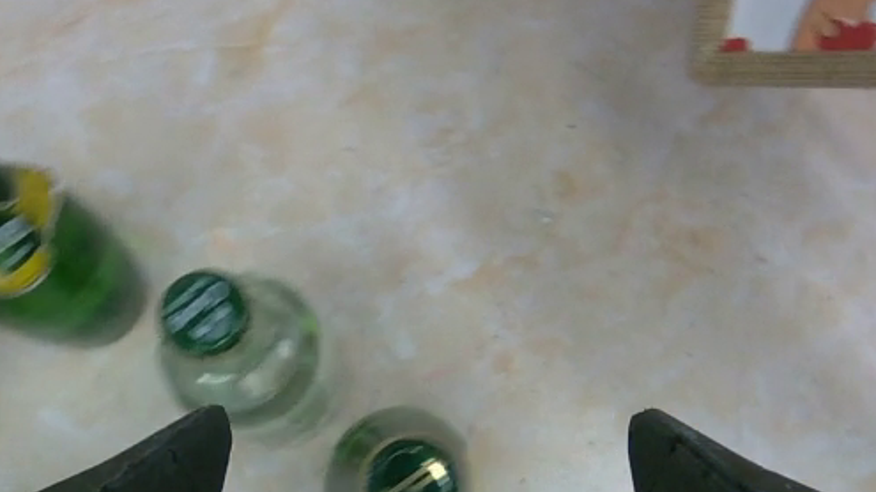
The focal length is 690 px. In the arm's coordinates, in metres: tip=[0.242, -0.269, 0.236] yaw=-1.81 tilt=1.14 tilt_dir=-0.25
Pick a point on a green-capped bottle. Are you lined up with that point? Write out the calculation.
Green-capped bottle: at (400, 491)
Where the gripper would land if lowered vertically: (426, 446)
Offset right in the picture: about -0.006 m
Offset up in the picture: about -0.012 m
Picture right, in the arm's axes = (cos(yaw), sin(yaw)) = (cos(-1.81), sin(-1.81)) = (-0.237, -0.972)
Picture up, in the arm's axes = (-sin(yaw), cos(yaw)) = (0.972, -0.237)
Move = offset right * picture right + offset up * picture up = -0.006 * (-0.237, -0.972) + (-0.012) * (0.972, -0.237) = (-0.010, 0.009) m
Target = tip + move = (0.242, -0.269) + (-0.010, 0.009) = (0.232, -0.260) m
Distance to move = sqrt((-0.010)^2 + 0.009^2) = 0.013 m
Lined up (within 0.02 m)? 0.013 < 0.02, so yes
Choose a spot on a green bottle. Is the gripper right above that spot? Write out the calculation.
Green bottle: at (15, 250)
Where the gripper would land if lowered vertically: (426, 446)
Offset right in the picture: about -0.153 m
Offset up in the picture: about 0.079 m
Picture right, in the arm's axes = (cos(yaw), sin(yaw)) = (cos(-1.81), sin(-1.81)) = (-0.237, -0.972)
Picture up, in the arm's axes = (-sin(yaw), cos(yaw)) = (0.972, -0.237)
Move = offset right * picture right + offset up * picture up = -0.153 * (-0.237, -0.972) + 0.079 * (0.972, -0.237) = (0.113, 0.130) m
Target = tip + move = (0.242, -0.269) + (0.113, 0.130) = (0.355, -0.139) m
Distance to move = sqrt(0.113^2 + 0.130^2) = 0.172 m
Lined up (within 0.02 m)? 0.172 >= 0.02, so no
